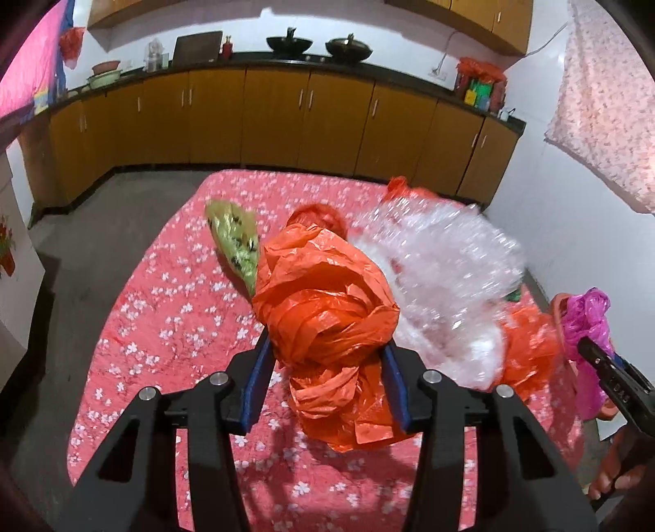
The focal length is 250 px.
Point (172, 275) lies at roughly 227 millimeters from the camera.
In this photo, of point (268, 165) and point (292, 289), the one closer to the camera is point (292, 289).
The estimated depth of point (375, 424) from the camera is 88 millimeters.
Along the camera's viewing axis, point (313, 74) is 1133 millimeters out.
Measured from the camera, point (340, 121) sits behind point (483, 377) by 1187 millimeters.
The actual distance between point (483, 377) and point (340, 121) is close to 1523 millimeters.
